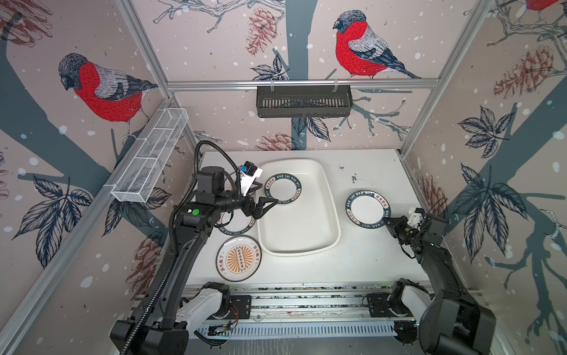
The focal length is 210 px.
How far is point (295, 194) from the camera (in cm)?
102.4
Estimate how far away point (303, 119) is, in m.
1.127
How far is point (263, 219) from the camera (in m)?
0.961
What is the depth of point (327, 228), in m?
0.933
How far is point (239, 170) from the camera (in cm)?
57.9
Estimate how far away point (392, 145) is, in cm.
124.2
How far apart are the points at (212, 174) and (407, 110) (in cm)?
100.4
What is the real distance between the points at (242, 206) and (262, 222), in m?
0.354
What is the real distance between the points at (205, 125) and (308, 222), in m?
0.731
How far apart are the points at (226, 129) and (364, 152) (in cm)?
78.2
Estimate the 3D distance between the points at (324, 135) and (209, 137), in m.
0.645
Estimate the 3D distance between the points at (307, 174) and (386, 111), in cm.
50.9
